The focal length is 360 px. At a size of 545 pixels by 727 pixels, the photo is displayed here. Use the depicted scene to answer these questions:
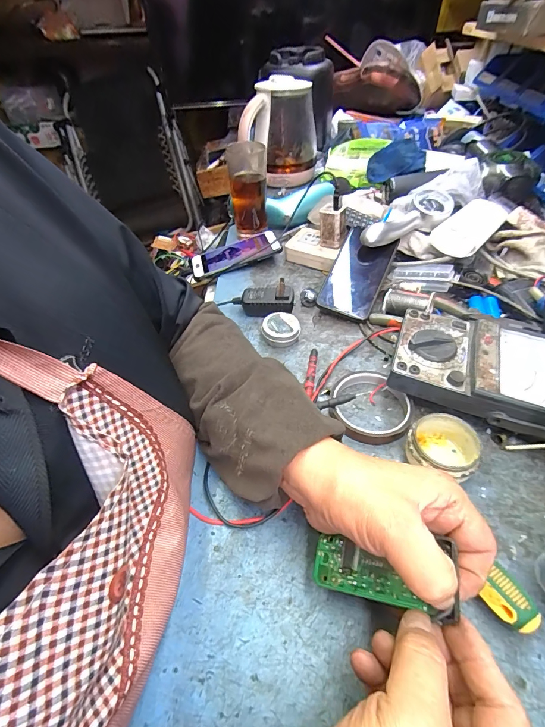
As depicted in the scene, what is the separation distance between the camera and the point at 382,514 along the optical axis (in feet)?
0.69

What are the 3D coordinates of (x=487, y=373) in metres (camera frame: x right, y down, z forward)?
(0.213, 0.010, 0.353)

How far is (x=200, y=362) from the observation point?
13.05 inches

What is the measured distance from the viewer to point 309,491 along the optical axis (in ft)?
0.82

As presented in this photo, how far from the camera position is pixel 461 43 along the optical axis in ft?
3.58

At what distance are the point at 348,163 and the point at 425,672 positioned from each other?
0.89 meters

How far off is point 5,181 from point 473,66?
1.30 meters

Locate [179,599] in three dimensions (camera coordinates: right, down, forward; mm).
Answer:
(-73, 184, 278)

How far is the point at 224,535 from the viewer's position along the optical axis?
0.31 metres

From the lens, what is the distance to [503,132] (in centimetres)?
85.2

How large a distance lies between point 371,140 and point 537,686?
0.88 metres

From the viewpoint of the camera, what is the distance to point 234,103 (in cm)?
136.6

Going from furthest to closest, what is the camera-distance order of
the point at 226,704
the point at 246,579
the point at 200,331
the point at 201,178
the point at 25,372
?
the point at 201,178 → the point at 200,331 → the point at 246,579 → the point at 226,704 → the point at 25,372

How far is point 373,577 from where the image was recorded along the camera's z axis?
0.781 feet

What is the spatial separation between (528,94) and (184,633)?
1.12 meters

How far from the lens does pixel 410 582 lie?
196 millimetres

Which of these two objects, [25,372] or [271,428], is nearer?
[25,372]

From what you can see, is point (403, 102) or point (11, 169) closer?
point (11, 169)

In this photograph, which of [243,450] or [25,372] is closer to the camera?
[25,372]

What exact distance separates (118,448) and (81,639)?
0.09 m

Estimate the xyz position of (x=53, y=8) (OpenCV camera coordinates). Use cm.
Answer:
(-103.3, -167.2, 168.1)

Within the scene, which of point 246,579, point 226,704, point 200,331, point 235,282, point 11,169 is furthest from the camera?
point 235,282

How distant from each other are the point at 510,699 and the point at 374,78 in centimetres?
123.6
